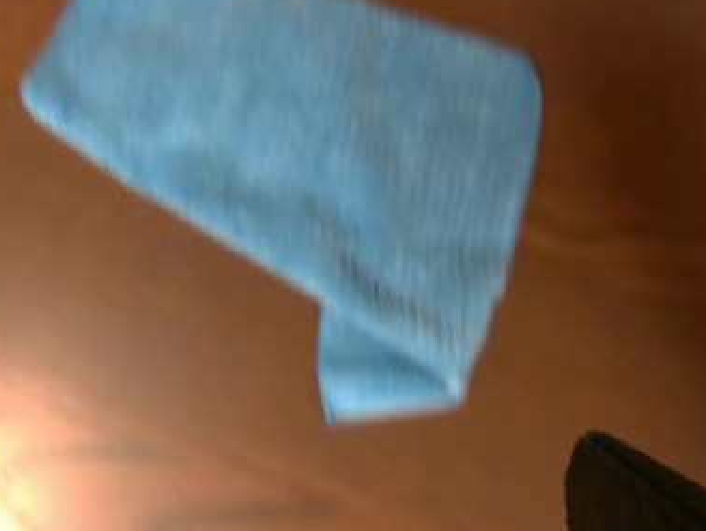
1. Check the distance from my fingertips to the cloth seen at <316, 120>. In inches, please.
About 11.1 in straight-line.
